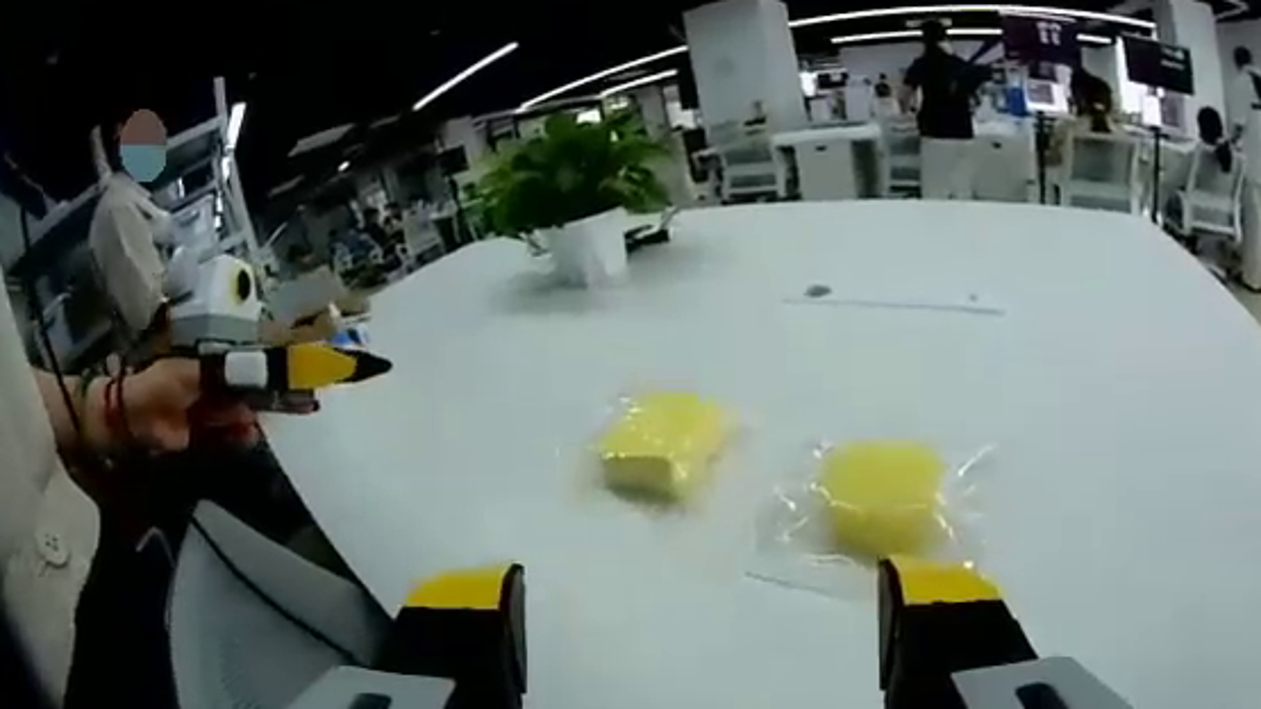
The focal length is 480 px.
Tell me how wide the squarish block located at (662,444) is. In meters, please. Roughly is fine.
I'd put it at 0.09 m.
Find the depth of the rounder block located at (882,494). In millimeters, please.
Roughly 267 mm from the viewpoint.
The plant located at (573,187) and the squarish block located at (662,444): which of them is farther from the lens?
The plant is further away.
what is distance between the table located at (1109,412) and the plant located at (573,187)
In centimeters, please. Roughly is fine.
It comes to 81 cm.
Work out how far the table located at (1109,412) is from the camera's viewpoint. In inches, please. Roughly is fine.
Looks like 12 in.
